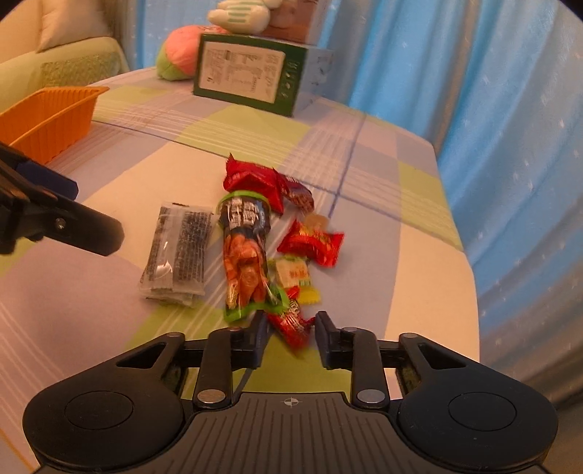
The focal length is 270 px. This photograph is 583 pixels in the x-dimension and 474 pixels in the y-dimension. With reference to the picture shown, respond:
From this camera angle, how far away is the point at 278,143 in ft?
1.122

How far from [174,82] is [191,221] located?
48.8 centimetres

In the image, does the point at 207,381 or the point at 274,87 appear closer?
the point at 207,381

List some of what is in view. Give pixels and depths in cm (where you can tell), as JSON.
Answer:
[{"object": "yellow candy", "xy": [295, 276], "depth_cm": 18.9}, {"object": "small red candy", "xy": [291, 322], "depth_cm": 16.3}, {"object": "big red packet", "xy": [251, 179], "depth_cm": 23.1}, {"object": "long green-edged packet", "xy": [245, 255], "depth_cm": 17.7}, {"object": "orange tray", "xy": [50, 113]}]

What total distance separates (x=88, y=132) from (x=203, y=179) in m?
0.237

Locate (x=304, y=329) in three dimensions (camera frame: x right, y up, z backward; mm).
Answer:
(8, -47, -164)

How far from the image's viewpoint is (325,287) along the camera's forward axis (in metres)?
0.203

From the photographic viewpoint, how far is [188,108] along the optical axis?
0.381 metres

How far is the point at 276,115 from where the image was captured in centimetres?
41.7

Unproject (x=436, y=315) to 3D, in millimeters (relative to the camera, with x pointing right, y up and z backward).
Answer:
(124, -53, -205)

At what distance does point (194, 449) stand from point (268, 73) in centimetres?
47.1

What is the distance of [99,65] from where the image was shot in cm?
80.6

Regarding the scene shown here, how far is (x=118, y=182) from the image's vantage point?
235mm

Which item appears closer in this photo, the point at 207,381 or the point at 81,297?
the point at 207,381

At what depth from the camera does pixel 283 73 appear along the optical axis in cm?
37.1

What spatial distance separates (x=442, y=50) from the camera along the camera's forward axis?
0.430 m

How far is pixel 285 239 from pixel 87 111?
334 millimetres

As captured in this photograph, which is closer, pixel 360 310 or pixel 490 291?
pixel 360 310
